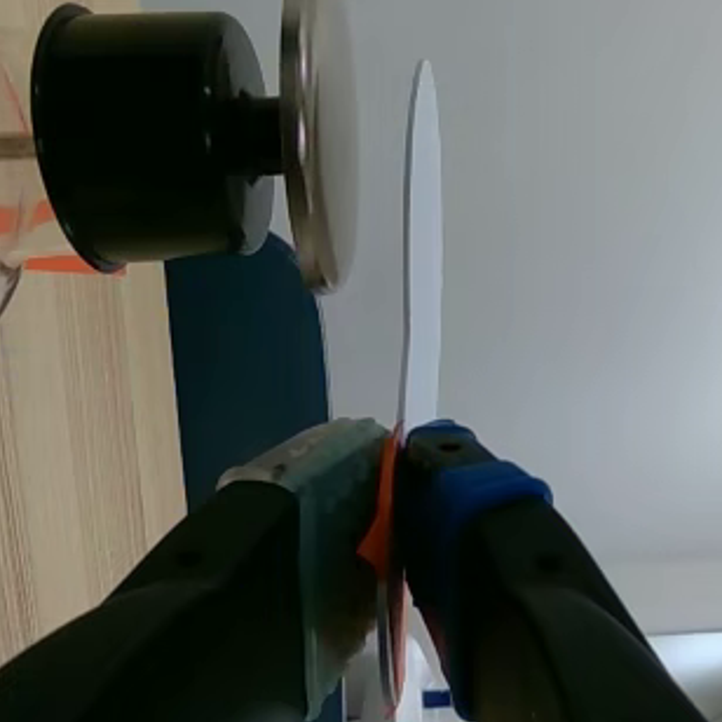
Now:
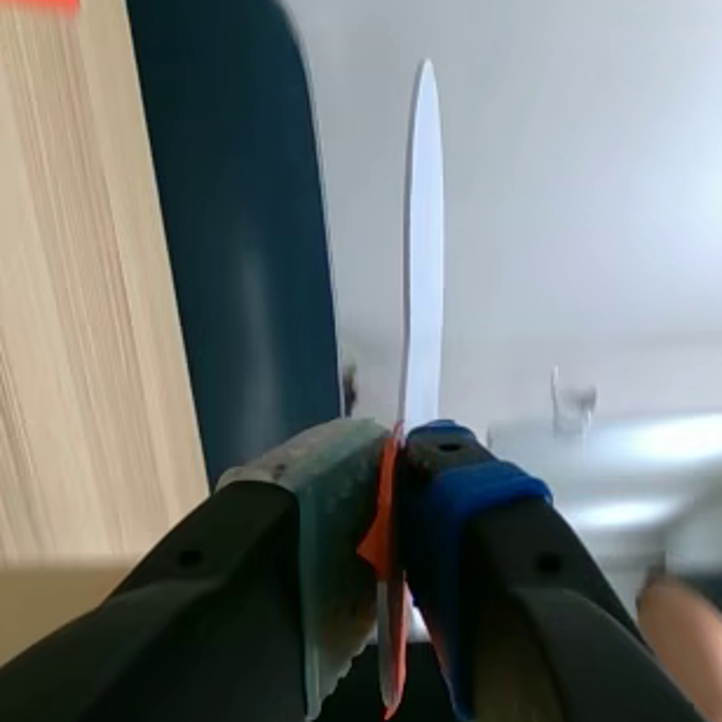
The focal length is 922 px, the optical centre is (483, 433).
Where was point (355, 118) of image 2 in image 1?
[361, 346]
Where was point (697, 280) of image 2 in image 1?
[691, 497]
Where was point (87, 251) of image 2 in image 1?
[114, 485]
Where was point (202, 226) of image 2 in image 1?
[218, 456]
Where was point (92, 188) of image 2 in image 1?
[123, 427]
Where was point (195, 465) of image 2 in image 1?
hidden
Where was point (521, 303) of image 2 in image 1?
hidden
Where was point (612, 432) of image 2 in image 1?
hidden
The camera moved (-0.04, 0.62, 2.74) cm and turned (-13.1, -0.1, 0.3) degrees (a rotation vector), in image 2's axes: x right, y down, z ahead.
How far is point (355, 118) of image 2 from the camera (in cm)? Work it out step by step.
In image 1: (361, 346)
Lens distortion: small
With the camera's turn undone = (361, 346) rotated by (13.1, 0.1, -0.3) degrees = (356, 125)
Parallax in y = 125 - 118 = 7 px, too small to triangulate
Depth ~ 165.6 cm
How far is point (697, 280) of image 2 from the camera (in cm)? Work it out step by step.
In image 1: (691, 497)
Lens distortion: small
With the camera's turn undone = (691, 497) rotated by (13.1, 0.1, -0.3) degrees = (695, 284)
Parallax in y = 284 - 280 = 4 px, too small to triangulate
Depth ~ 242.1 cm
